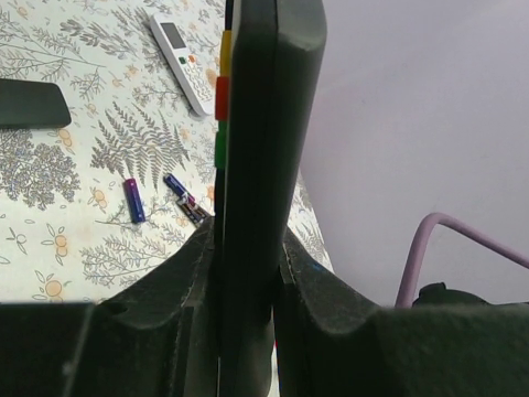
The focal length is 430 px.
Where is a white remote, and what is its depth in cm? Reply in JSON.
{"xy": [183, 61], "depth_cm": 55.0}
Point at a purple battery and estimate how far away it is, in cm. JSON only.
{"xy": [129, 185], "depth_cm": 40.3}
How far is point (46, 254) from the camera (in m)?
0.310
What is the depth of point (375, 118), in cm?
83.4
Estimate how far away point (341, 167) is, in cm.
85.8
